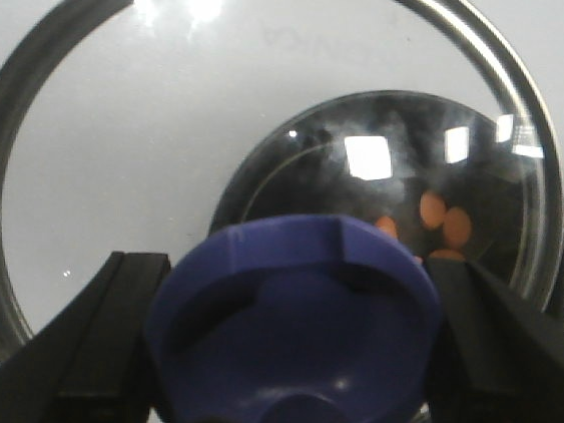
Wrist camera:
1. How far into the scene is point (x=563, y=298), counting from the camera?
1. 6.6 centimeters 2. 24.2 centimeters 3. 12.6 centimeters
2. 24.2 centimeters
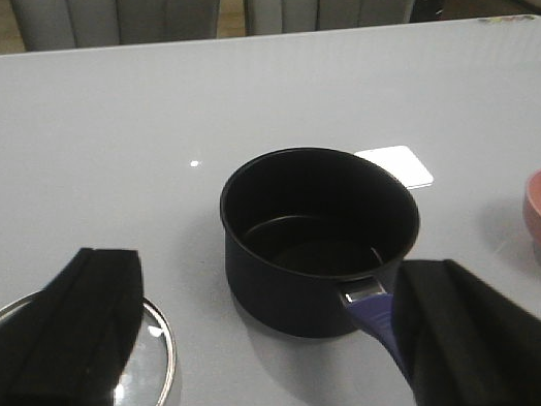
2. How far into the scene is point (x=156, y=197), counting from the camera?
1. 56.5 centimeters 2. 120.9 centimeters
1. 56.5 centimeters
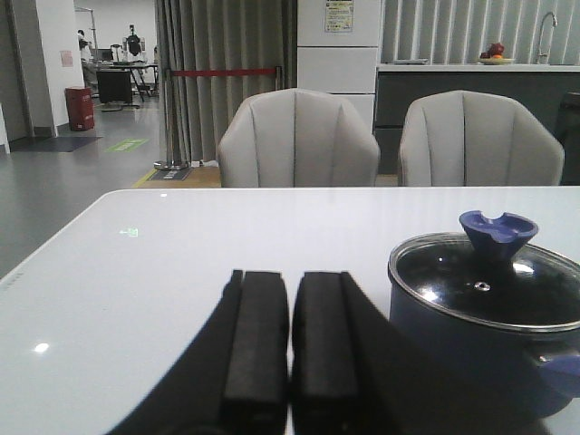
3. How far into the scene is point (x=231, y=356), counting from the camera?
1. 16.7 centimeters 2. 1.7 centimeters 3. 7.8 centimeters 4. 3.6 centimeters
3. 7.8 centimeters
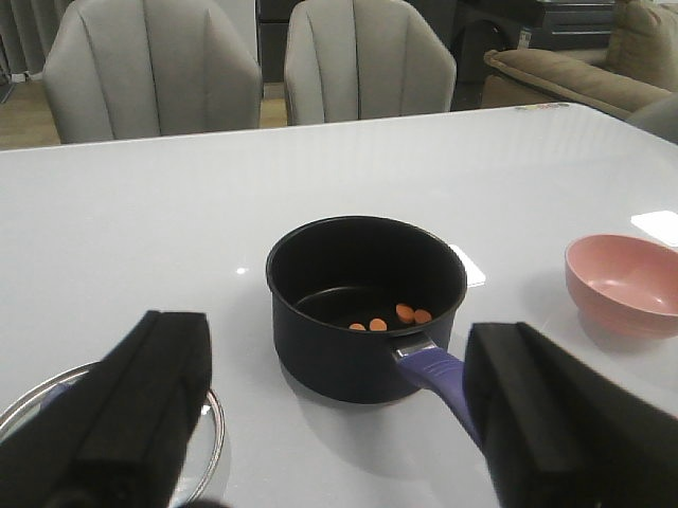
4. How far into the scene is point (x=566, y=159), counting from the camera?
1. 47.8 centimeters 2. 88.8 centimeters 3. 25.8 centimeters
2. 88.8 centimeters
